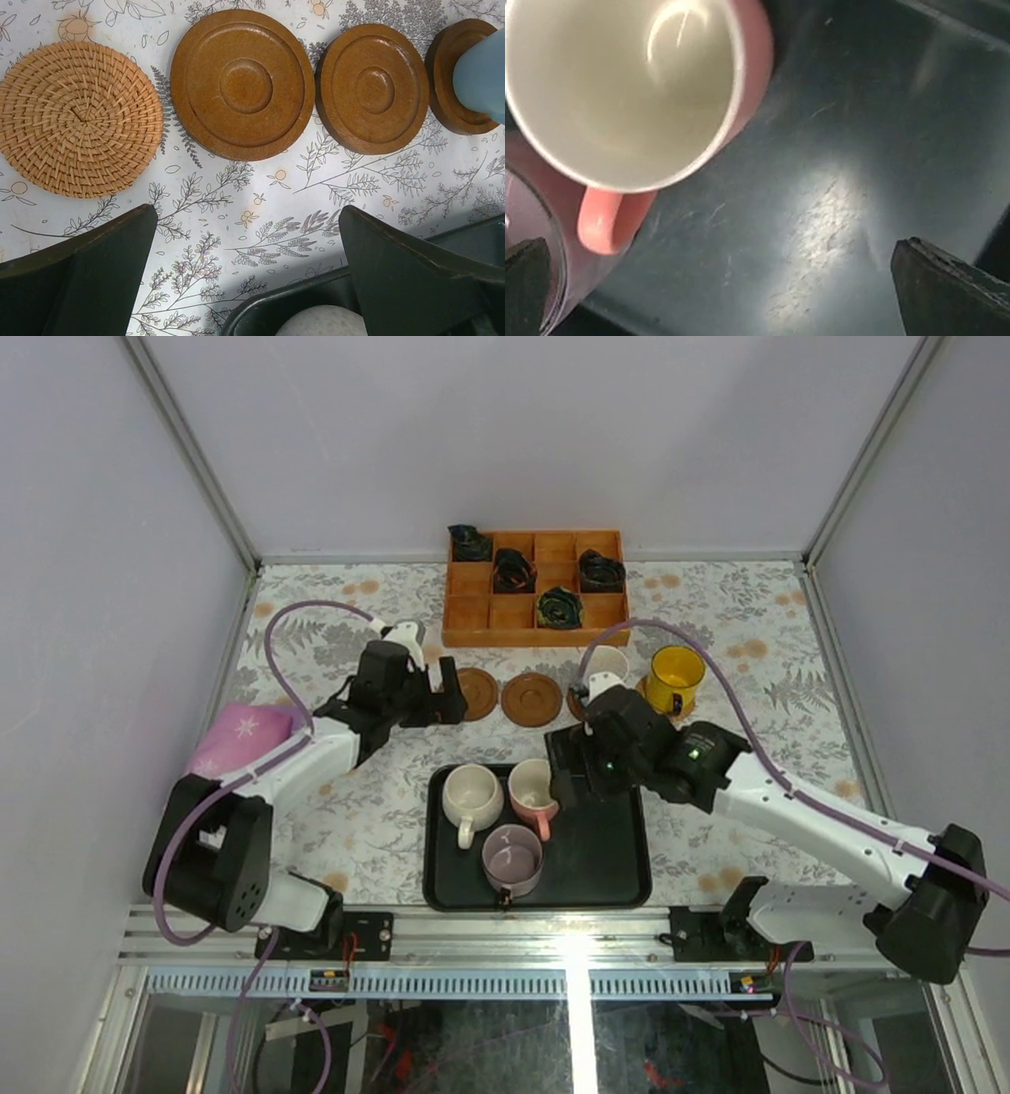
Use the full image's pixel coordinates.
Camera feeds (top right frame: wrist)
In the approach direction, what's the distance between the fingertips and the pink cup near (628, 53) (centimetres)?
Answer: 13.3 centimetres
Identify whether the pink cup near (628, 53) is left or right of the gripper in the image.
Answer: Left
